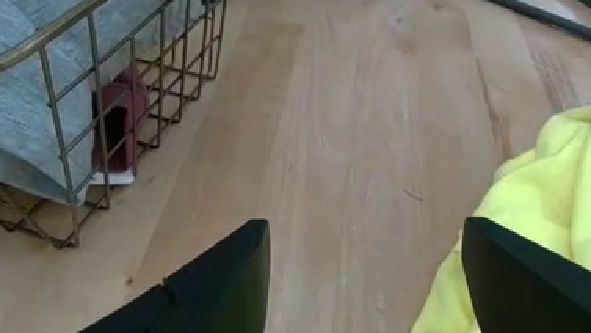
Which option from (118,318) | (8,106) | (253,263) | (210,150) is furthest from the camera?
(210,150)

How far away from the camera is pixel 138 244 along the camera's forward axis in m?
0.25

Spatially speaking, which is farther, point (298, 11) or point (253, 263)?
point (298, 11)

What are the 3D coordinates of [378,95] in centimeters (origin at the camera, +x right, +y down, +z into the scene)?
(5.8, -5.0, 34.9)

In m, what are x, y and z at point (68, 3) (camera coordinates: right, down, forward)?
(-0.095, -0.068, 0.213)

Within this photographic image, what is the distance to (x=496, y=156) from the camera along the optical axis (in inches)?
12.25

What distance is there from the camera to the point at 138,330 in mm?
63

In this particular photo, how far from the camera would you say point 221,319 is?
73 millimetres

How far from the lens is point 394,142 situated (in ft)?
1.03

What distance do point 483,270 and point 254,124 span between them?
238 millimetres

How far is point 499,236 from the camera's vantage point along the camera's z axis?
0.304ft

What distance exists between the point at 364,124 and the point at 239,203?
10.2cm

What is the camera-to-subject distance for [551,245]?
8.02 inches

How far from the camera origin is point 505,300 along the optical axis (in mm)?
85

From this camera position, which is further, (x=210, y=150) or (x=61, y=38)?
(x=210, y=150)

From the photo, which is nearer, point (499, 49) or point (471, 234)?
point (471, 234)

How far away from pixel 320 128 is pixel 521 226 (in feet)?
0.47

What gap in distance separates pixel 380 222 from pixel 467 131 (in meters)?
0.10

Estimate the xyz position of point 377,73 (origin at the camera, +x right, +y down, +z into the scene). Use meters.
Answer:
(0.060, -0.069, 0.368)

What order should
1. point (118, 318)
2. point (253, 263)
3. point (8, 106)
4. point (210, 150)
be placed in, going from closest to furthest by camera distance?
point (118, 318)
point (253, 263)
point (8, 106)
point (210, 150)

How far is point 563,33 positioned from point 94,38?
39.4cm

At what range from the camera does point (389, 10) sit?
0.44 metres

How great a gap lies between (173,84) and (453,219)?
0.602 ft
